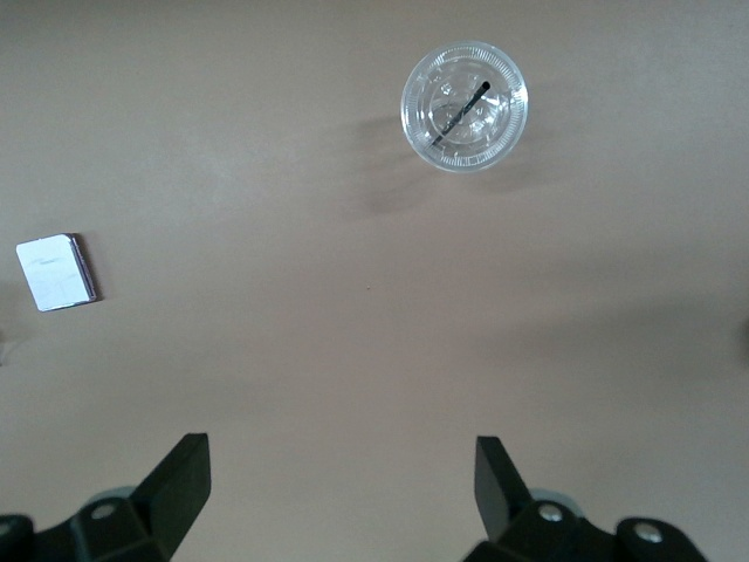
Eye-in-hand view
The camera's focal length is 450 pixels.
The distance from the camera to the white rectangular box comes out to 0.55 m.
